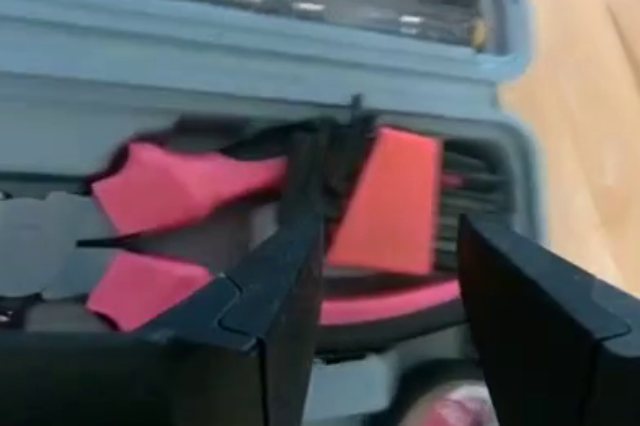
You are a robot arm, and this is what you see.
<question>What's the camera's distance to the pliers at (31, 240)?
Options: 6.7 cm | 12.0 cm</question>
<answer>12.0 cm</answer>
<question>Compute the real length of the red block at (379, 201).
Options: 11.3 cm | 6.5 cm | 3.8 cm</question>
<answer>3.8 cm</answer>
